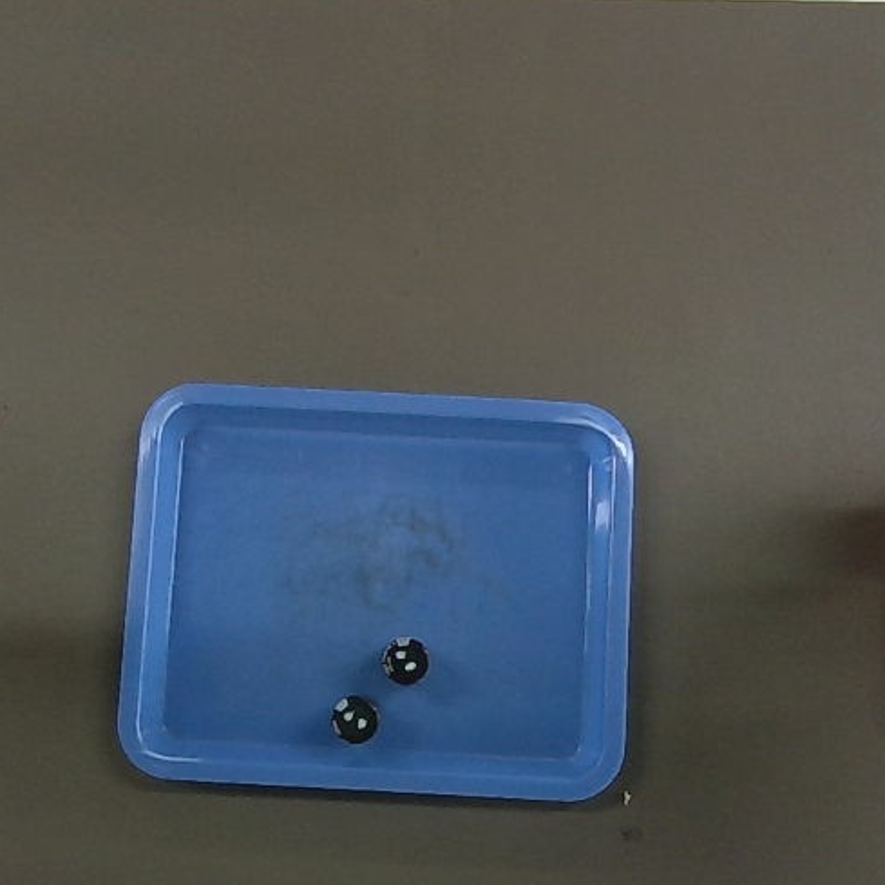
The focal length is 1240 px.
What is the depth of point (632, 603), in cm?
83.9
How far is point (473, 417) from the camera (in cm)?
84.2
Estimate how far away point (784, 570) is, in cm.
85.1
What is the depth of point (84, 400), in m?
0.87
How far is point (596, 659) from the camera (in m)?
0.83
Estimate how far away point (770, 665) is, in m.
0.84
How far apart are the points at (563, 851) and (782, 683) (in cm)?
18.8
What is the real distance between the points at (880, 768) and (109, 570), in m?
0.54
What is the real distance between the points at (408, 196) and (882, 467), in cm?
38.3
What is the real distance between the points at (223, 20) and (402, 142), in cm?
15.6
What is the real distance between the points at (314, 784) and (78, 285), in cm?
38.7
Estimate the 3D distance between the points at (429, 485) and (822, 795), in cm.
33.9
